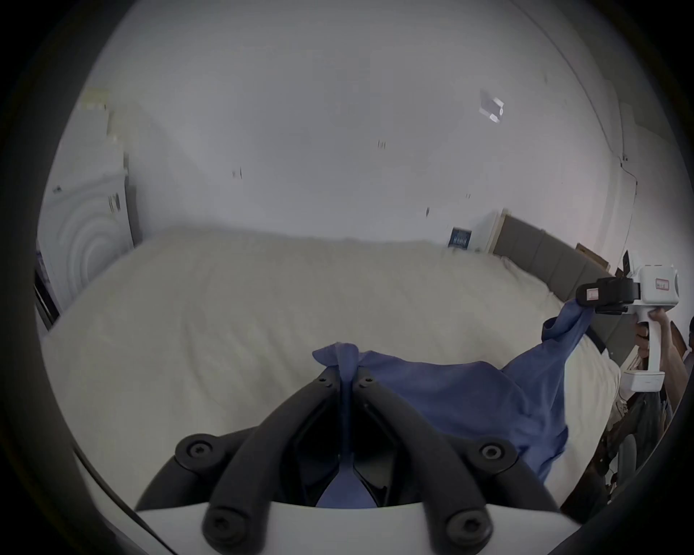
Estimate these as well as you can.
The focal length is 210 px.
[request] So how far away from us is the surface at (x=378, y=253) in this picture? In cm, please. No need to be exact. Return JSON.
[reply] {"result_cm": 82}
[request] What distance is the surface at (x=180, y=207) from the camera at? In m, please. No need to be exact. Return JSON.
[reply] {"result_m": 0.75}
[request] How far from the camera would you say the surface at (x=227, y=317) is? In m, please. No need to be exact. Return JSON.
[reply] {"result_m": 0.38}
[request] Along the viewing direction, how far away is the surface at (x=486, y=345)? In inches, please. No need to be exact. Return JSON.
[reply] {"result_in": 17}
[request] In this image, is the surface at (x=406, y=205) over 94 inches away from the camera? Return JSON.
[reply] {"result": false}
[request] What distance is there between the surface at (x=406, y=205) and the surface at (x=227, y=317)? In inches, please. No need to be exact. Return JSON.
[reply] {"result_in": 38}
